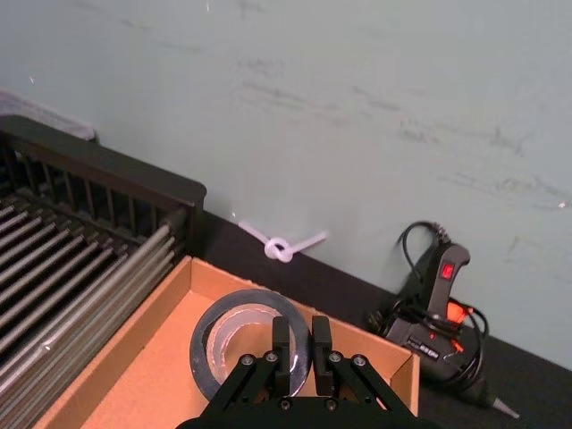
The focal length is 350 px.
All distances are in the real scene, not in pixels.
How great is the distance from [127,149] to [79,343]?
26.9 cm

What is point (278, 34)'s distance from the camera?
27.4cm

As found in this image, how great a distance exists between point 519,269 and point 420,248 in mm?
80

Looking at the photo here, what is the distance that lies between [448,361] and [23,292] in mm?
339

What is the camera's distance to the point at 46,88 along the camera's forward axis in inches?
16.52

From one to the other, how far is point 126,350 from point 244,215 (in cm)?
18.8

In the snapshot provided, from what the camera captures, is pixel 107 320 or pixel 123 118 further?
pixel 123 118

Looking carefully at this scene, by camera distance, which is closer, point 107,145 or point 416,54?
point 416,54

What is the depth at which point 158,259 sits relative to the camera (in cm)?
27.3

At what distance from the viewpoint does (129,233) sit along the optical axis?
329 millimetres

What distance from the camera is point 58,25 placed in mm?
363

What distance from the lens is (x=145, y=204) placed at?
0.315 m

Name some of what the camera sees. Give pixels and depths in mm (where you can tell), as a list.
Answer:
- roll [246,335]
- black glue gun [433,308]: 276 mm

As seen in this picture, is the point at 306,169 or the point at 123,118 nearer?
the point at 306,169

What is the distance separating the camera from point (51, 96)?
42.3cm

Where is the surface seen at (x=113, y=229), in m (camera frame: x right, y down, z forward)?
(-0.164, 0.009, 0.329)

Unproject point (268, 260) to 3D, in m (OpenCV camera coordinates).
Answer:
(-0.020, 0.042, 0.367)

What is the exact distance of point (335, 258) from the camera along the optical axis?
0.368 m
